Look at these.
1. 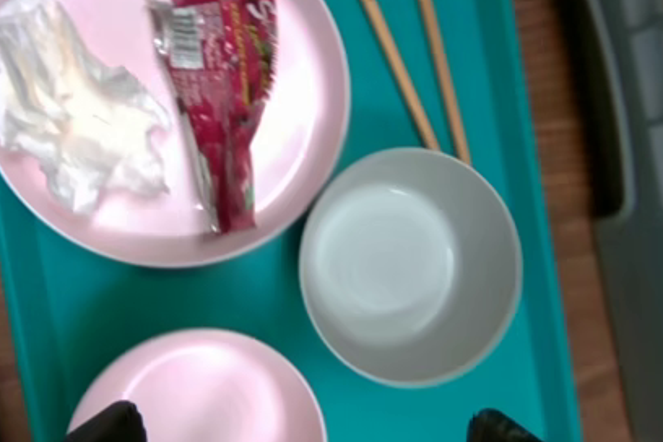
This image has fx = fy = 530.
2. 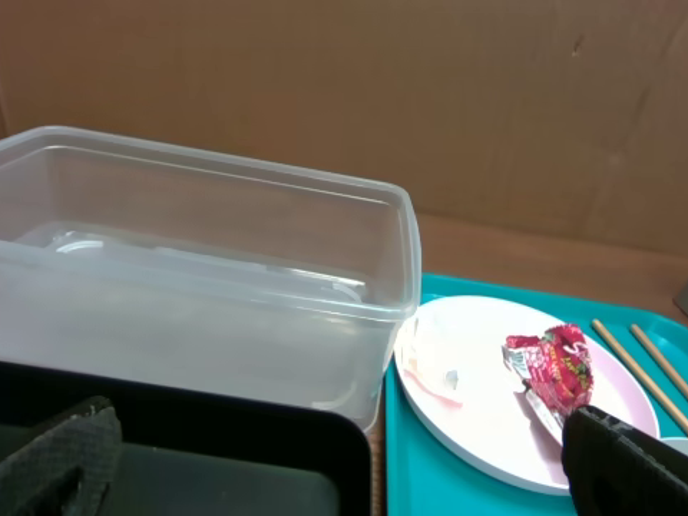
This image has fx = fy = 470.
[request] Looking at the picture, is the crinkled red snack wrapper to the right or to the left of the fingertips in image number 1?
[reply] left
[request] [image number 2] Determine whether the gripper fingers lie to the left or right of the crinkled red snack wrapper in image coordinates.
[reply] left
